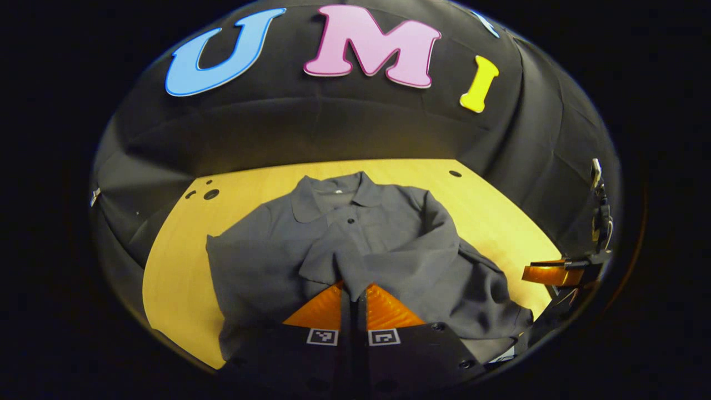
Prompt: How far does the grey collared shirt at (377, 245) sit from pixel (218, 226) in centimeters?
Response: approximately 35.0cm

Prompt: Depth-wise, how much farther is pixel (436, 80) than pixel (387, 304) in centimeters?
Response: approximately 27.1cm

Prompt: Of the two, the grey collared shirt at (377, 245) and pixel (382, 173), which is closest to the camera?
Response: the grey collared shirt at (377, 245)

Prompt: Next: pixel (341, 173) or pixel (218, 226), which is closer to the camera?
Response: pixel (218, 226)

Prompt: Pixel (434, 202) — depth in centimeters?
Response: approximately 37.0cm

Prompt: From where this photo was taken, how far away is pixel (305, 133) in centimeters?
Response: approximately 45.9cm

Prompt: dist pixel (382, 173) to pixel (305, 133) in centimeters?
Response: approximately 27.1cm

